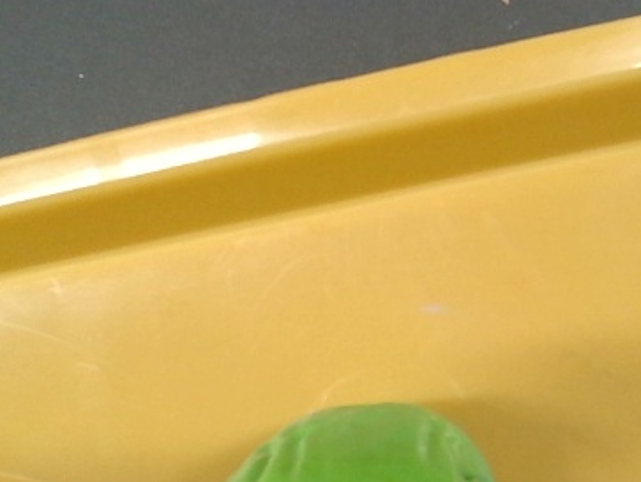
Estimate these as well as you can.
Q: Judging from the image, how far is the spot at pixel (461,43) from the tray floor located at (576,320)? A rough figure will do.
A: 81 mm
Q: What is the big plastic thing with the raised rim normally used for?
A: carrying or holding items
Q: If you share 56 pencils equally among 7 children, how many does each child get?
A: Each child gets 8 pencils.
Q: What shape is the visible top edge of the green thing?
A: rounded, like a dome
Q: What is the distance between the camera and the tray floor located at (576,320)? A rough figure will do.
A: 175 mm
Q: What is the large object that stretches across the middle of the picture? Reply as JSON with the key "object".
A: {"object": "yellow plastic tray"}
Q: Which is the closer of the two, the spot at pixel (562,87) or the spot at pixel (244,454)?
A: The spot at pixel (562,87)
